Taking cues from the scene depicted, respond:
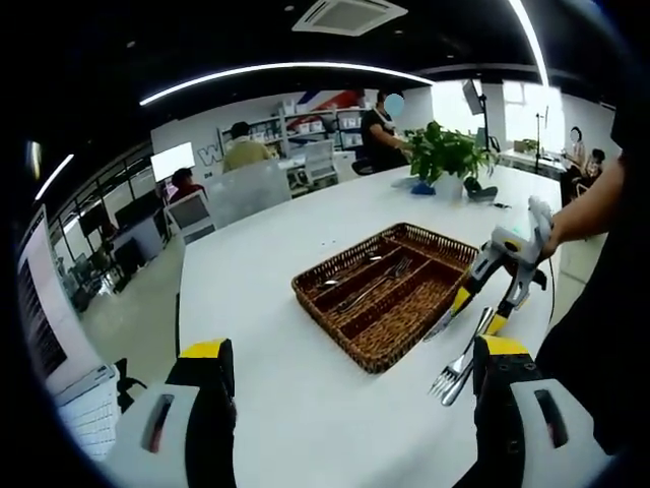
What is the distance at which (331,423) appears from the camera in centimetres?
21.9

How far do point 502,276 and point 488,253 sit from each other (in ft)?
0.688

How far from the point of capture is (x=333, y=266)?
48.8 cm

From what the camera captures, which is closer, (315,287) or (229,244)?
(315,287)

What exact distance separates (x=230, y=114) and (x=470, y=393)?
17.498 feet

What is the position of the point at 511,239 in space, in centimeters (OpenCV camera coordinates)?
(21.6, -1.4, 21.6)

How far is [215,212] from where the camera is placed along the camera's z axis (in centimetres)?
96.8

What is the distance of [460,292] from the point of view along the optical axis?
0.952ft

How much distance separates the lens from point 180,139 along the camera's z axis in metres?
3.136

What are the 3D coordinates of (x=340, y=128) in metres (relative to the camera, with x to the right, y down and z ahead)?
(-0.098, -2.828, 4.425)

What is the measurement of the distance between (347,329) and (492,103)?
230.90 inches

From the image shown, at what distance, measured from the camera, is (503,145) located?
3562 mm

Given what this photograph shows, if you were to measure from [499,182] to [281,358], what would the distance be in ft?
4.597

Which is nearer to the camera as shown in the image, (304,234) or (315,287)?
(315,287)

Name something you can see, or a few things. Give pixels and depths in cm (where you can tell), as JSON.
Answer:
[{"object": "long white table", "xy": [304, 336], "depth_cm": 36.1}, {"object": "brown woven wicker cutlery tray", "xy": [391, 290]}, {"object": "green potted plant", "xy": [446, 155], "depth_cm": 70.3}]

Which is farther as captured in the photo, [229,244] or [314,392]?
[229,244]

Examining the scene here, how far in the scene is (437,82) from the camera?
3928 mm

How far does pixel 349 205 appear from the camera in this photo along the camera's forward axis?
2.979 feet
